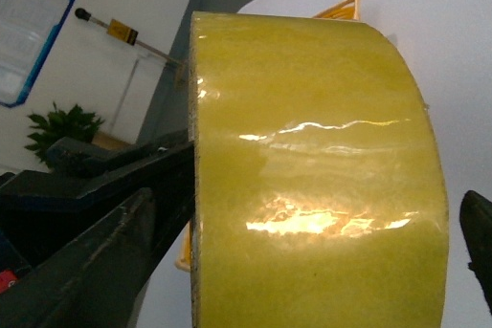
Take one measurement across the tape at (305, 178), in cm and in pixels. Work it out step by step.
Actual size ≈ 5.5 cm
Edges: (195, 176), (442, 176)
Size in the image = 442 - 195 = 247 px
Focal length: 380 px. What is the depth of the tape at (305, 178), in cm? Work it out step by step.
Distance = focal length · actual size / size in the image = 380 · 5.5 / 247 = 8.5 cm
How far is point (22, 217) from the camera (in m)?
0.127
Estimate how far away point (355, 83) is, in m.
0.094
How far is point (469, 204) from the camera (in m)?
0.095
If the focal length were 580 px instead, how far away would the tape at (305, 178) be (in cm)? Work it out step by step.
Distance = focal length · actual size / size in the image = 580 · 5.5 / 247 = 12.9 cm
